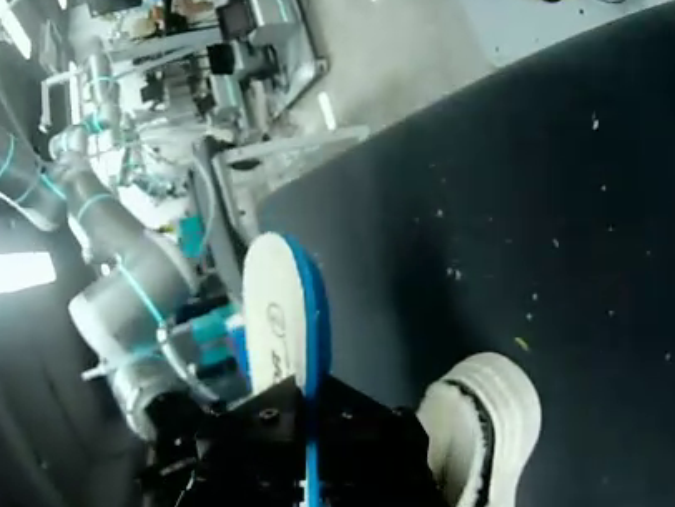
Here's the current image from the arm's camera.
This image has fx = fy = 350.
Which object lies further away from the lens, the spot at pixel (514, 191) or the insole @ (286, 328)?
the spot at pixel (514, 191)
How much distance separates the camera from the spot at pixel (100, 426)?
about 405 cm
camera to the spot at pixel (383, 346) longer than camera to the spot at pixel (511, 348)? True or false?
true
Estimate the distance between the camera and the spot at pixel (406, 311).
about 31 cm
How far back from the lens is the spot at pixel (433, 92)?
about 108 cm
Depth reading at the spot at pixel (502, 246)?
about 19 cm
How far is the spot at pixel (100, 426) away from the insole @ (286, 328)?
about 595 cm
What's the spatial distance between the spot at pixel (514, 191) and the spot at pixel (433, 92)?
about 106 cm
